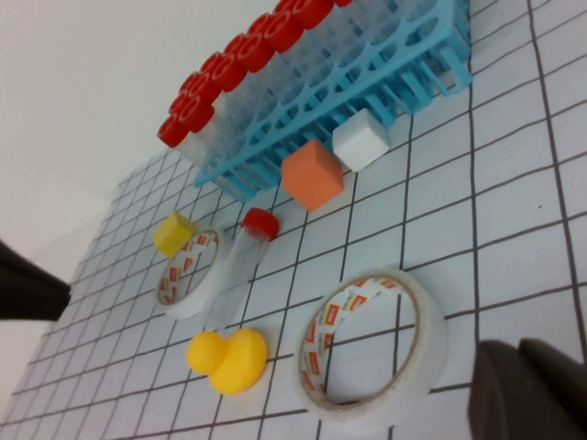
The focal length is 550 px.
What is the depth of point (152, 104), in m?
0.765
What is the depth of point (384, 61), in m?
0.408
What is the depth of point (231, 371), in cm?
36.3
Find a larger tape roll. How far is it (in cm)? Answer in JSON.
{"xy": [371, 348], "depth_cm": 31.7}
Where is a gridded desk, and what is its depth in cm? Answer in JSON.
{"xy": [514, 183], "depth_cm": 31.6}
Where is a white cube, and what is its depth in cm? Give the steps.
Pixel: (362, 141)
Opposite edges: (337, 158), (382, 124)
Apparent size = √((382 − 337)² + (158 − 124)²) = 56 px
Real size ≈ 4.3 cm
Distance = focal length × real size / apparent size = 550 × 4.3 / 56 = 42.2 cm
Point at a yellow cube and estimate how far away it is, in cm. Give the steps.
Pixel: (175, 234)
Opposite edges: (157, 249), (187, 219)
Apparent size = √((187 − 157)² + (249 − 219)²) = 42 px
Real size ≈ 4.1 cm
Distance = focal length × real size / apparent size = 550 × 4.1 / 42 = 53.7 cm
